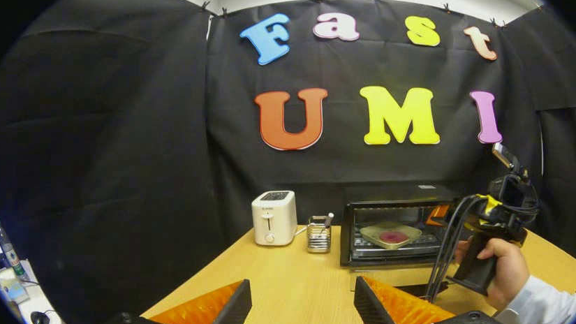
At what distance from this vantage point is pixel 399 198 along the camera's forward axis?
48.8 centimetres

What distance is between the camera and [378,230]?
559 millimetres

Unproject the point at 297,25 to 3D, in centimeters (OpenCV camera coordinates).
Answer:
(2.7, -78.5, 92.5)

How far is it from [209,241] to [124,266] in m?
0.435

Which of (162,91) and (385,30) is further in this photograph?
(385,30)

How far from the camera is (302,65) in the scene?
0.934 m

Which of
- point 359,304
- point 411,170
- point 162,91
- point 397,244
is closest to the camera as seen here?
point 359,304

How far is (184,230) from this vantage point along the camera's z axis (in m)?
0.829

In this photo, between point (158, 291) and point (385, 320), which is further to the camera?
point (158, 291)

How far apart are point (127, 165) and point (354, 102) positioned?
36.99 inches

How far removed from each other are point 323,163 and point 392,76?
56.3cm

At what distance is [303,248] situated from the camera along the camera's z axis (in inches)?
25.10

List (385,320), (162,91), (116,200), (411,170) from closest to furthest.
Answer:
1. (385,320)
2. (116,200)
3. (162,91)
4. (411,170)

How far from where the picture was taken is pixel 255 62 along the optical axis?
3.167ft

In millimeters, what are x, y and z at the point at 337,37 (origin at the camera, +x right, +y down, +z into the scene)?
(218, -689, 899)

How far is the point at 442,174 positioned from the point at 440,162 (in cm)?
6.4

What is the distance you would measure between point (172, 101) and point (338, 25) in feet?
2.811

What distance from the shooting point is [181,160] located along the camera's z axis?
850mm

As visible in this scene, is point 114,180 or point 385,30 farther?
point 385,30

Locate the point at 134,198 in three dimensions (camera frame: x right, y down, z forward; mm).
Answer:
(-565, 130, 665)

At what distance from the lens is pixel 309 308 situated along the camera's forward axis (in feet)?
1.133

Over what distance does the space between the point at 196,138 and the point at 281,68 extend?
20.35 inches

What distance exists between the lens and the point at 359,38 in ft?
2.895
